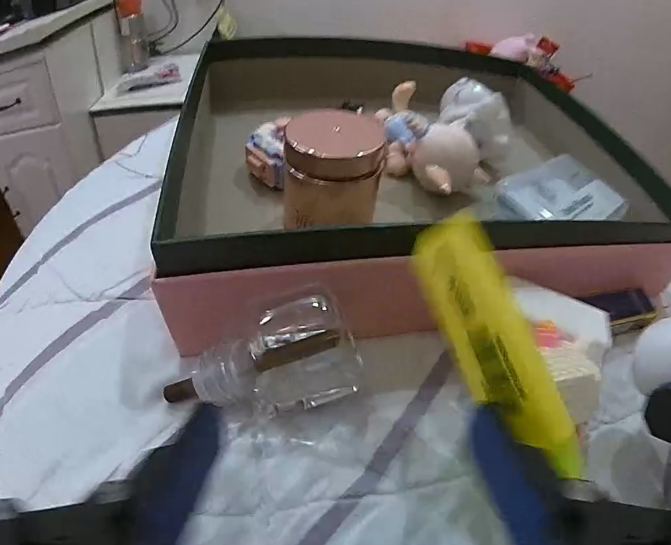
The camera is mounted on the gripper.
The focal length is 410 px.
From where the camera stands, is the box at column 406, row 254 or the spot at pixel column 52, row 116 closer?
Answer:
The box at column 406, row 254 sits closer.
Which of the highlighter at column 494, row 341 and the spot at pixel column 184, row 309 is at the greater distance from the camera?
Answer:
That's the spot at pixel column 184, row 309.
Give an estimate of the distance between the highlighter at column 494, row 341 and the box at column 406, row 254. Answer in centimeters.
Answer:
About 5 centimeters, straight-line.
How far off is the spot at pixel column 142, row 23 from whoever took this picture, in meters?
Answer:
It's about 1.02 meters away.
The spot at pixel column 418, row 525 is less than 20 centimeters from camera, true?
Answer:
yes
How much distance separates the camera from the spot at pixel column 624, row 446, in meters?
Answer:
The camera is 0.14 meters from the spot at pixel column 624, row 446.
